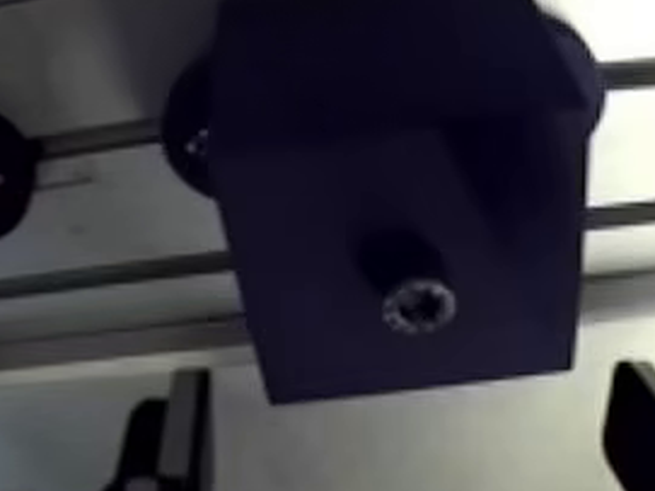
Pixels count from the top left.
Range to the bolt near <416, 303>? (in centimetres)
Answer:
Around 19.5 centimetres.
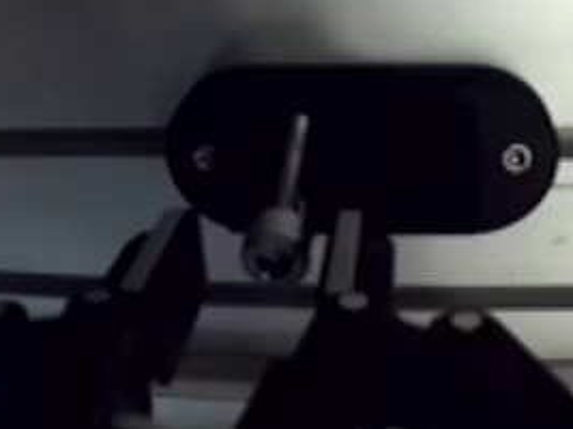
Range to the spot at pixel <335, 16>? (in centimetres)
Answer:
Around 20.6 centimetres.
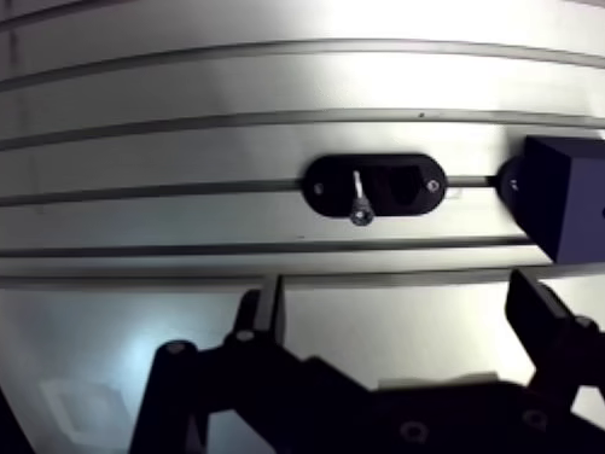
Range to the black oval holder near <405, 187>? (in centimetres)
Answer:
Around 31.8 centimetres.
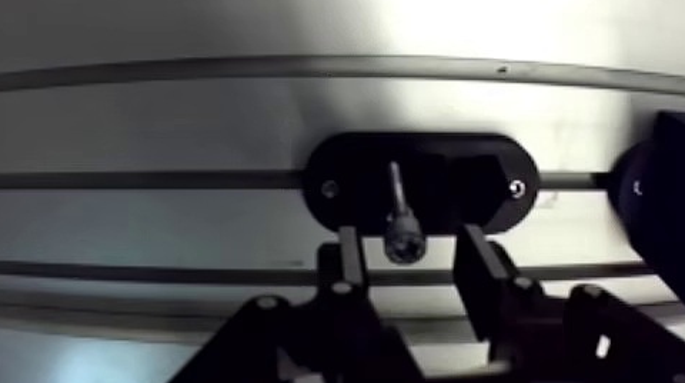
Range to the black oval holder near <484, 186>? (in centimetres)
Answer:
Around 22.5 centimetres.
